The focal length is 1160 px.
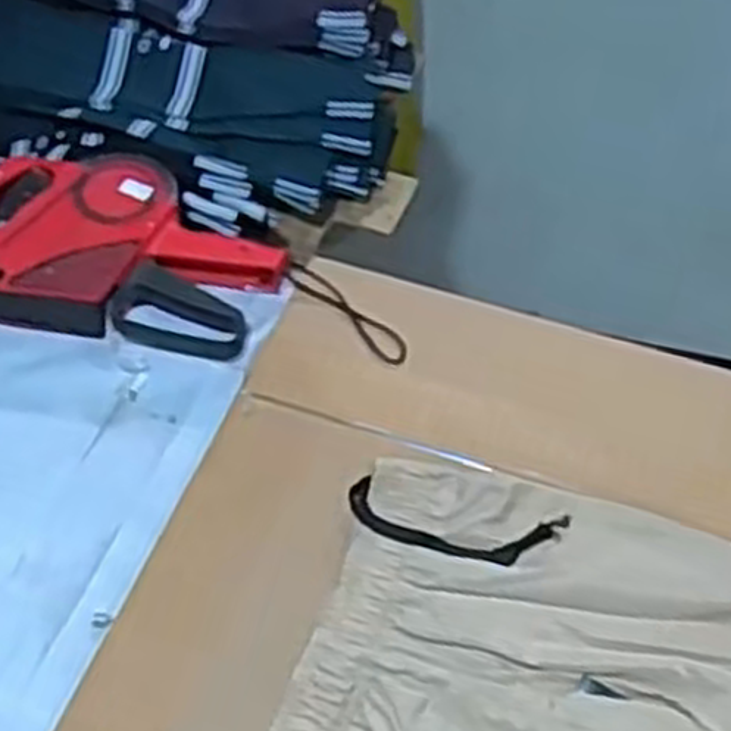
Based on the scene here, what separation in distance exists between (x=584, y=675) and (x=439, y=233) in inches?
53.39

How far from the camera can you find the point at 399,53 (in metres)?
1.169

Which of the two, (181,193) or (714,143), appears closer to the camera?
(181,193)

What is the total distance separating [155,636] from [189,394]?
174mm

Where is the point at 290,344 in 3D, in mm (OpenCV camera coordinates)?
(-50, -14, 768)

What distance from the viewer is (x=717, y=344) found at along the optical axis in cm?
185.3

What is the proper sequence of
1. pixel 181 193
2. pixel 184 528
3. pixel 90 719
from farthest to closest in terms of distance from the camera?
1. pixel 181 193
2. pixel 184 528
3. pixel 90 719

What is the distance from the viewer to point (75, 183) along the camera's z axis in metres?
0.813

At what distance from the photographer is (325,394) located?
742mm

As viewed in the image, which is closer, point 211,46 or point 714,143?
point 211,46

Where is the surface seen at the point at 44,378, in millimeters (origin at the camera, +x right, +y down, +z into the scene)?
(-212, 8, 769)

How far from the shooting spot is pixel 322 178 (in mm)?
984

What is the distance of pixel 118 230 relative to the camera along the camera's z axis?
0.788 m

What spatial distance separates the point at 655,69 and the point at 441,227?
0.415m

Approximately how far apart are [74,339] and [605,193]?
4.029 feet

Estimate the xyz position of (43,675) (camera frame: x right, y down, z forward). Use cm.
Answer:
(-17.8, 17.1, 64.5)

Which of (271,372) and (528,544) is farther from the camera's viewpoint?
(271,372)

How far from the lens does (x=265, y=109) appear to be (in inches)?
39.75

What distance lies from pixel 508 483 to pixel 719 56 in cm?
122.5

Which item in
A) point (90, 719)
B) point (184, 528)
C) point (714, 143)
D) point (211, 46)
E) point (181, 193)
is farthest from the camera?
point (714, 143)

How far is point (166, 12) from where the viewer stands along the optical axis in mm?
1074

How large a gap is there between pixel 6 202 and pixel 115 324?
0.388 feet

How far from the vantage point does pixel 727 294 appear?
1.827 m
